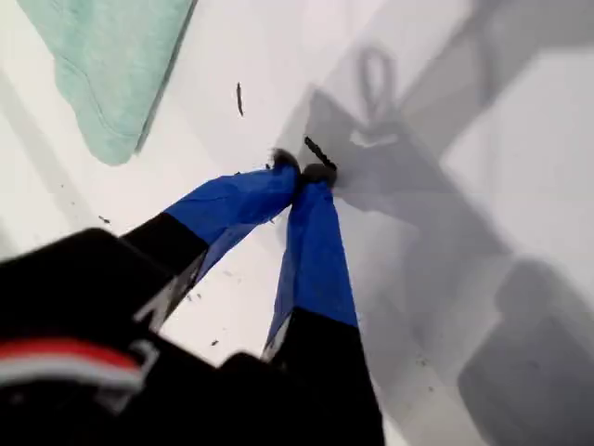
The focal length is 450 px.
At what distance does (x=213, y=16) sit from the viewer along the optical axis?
0.159 meters

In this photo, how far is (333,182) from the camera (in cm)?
15.0

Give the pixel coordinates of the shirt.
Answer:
(110, 65)
